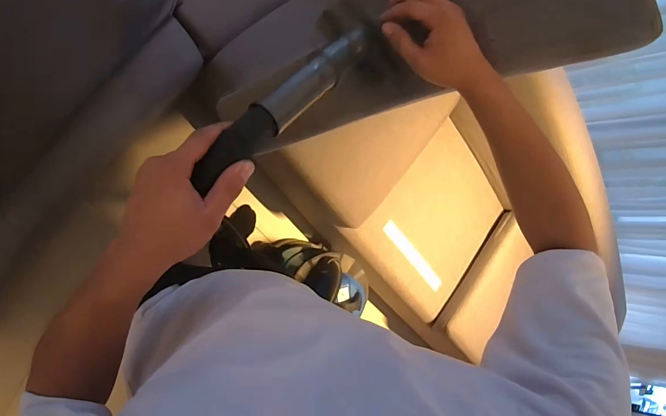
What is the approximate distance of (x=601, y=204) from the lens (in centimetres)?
141.9

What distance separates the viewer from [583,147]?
49.61 inches

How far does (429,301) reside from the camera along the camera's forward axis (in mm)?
1483

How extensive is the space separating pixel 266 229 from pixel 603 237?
1724 millimetres

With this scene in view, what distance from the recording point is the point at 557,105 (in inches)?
44.51

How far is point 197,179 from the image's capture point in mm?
279

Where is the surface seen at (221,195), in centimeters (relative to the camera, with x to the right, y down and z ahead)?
(-9.2, -0.9, 28.3)

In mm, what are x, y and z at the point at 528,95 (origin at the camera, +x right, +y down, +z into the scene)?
(714, -400, 1092)

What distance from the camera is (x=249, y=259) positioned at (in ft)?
3.38

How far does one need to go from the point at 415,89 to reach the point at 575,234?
290mm

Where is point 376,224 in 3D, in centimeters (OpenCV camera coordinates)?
(16.4, 6.3, 132.3)

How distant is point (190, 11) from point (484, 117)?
2.879 ft

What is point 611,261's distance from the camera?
1629 millimetres

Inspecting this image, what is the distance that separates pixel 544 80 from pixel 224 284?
128.2 cm

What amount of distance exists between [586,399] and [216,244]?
1.21 m

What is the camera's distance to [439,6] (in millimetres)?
309

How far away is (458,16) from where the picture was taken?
12.35 inches
